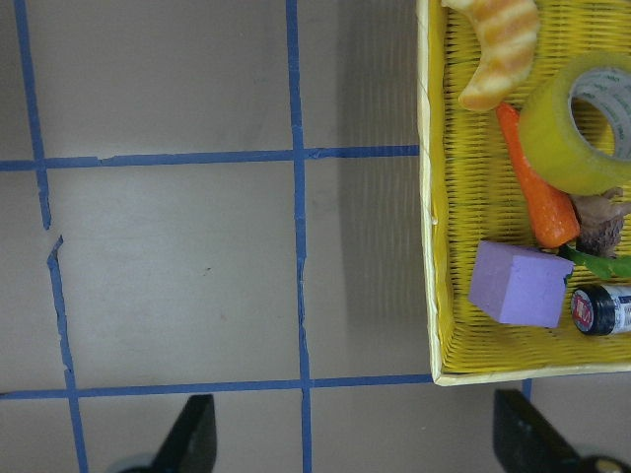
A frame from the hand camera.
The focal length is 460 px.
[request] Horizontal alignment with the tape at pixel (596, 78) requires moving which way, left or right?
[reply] right
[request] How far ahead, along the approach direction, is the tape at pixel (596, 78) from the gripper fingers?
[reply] 24.1 cm
